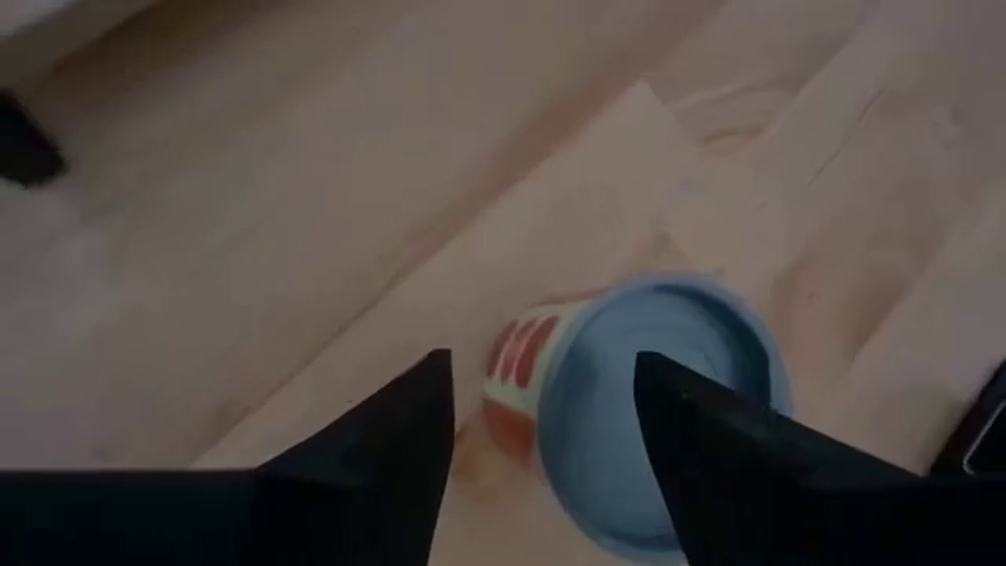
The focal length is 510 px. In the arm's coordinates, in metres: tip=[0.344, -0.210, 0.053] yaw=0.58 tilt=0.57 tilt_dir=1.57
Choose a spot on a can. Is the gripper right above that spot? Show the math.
Can: at (605, 396)
Where the gripper would land: (547, 375)
Offset right in the picture ~ 0.014 m
Offset up in the picture ~ -0.004 m
Picture right, in the arm's axes = (cos(yaw), sin(yaw)) = (cos(0.58), sin(0.58)) = (0.836, 0.548)
Picture up, in the arm's axes = (-sin(yaw), cos(yaw)) = (-0.548, 0.836)
Move = offset right * picture right + offset up * picture up = 0.014 * (0.836, 0.548) + (-0.004) * (-0.548, 0.836) = (0.014, 0.004) m
Goal = tip + move = (0.344, -0.210) + (0.014, 0.004) = (0.358, -0.206) m
Length of the move = sqrt(0.014**2 + 0.004**2) = 0.015 m
Lined up (within 0.02 m)? 0.015 < 0.02, so yes
